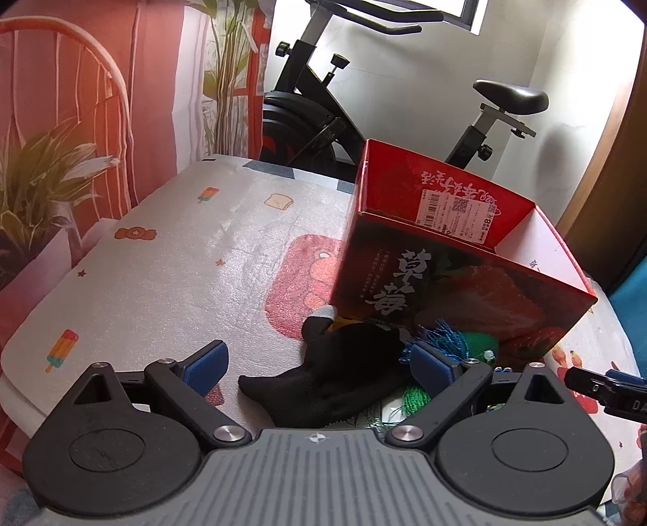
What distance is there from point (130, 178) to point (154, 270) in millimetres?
166

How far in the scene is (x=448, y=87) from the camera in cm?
89.4

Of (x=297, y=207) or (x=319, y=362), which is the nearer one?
(x=319, y=362)

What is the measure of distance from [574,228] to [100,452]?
2.833ft

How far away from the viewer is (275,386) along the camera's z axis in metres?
0.220

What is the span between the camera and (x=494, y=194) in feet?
1.317

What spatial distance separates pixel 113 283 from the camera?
282 mm

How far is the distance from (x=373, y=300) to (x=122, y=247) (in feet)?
1.008

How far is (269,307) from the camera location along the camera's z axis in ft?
1.018

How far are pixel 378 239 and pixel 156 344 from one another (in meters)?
0.222

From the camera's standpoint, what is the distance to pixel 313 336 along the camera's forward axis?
0.858ft

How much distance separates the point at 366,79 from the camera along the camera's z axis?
949 millimetres

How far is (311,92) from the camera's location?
0.782 metres

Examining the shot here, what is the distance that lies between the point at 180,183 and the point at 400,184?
35.7 centimetres

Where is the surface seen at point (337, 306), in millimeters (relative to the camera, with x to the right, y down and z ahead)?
(19, 36, 309)

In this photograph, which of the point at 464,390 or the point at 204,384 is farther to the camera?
the point at 204,384

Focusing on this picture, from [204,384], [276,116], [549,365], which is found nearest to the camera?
[204,384]

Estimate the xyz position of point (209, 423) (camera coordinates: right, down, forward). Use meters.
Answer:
(-0.026, 0.036, 0.062)

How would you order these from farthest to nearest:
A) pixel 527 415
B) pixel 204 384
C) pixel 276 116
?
pixel 276 116, pixel 204 384, pixel 527 415

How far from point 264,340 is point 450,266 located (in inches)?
7.25

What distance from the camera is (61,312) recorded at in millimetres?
235

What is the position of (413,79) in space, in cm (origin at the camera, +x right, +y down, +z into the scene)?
(34.7, -70.4, 90.9)

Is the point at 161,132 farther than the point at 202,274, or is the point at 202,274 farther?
the point at 161,132
